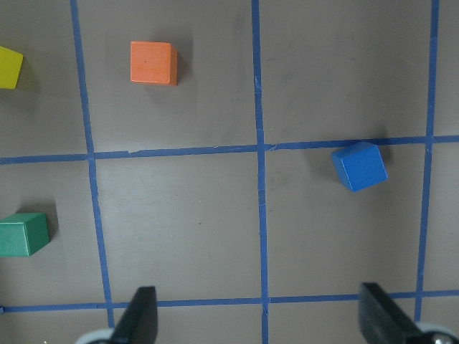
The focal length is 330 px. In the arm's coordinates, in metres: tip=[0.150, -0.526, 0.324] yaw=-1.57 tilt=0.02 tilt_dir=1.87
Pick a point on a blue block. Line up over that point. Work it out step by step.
Blue block: at (359, 164)
Spot straight below the gripper: (244, 185)
Error right in the image ≈ 0.146 m
Error up in the image ≈ 0.034 m
Image right, in the arm's axes = (cos(yaw), sin(yaw)) = (cos(-1.57), sin(-1.57)) = (0.001, -1.000)
Image up, in the arm's axes = (-sin(yaw), cos(yaw)) = (1.000, 0.001)
Move = error right * image right + error up * image up = 0.146 * (0.001, -1.000) + 0.034 * (1.000, 0.001) = (0.034, -0.146) m
Goal = tip + move = (0.150, -0.526) + (0.034, -0.146) = (0.184, -0.672) m
Length of the move = sqrt(0.034^2 + (-0.146)^2) = 0.150 m
Lined up before moving (within 0.02 m)? 0.150 >= 0.02, so no
